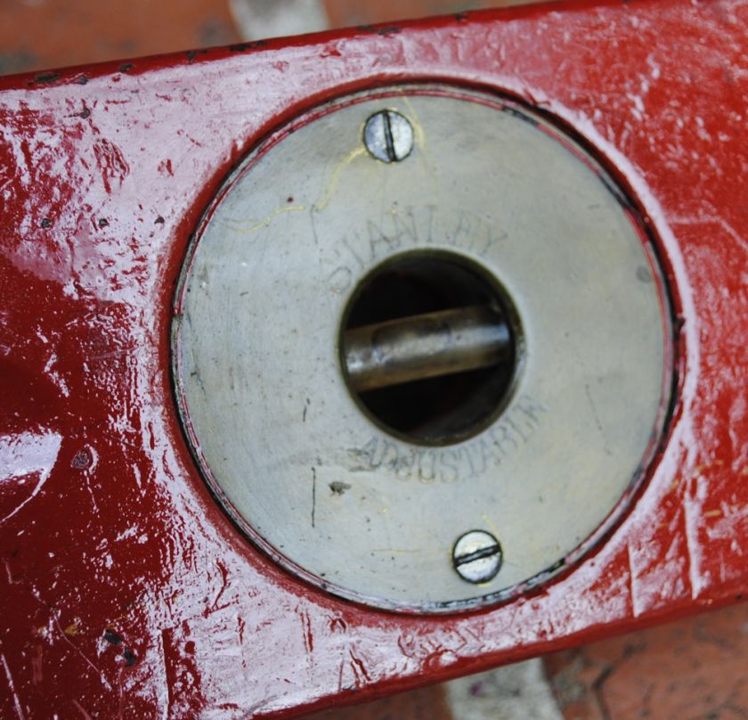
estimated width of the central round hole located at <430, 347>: 0.022 meters
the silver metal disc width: 0.058 meters
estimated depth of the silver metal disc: 0.133 meters
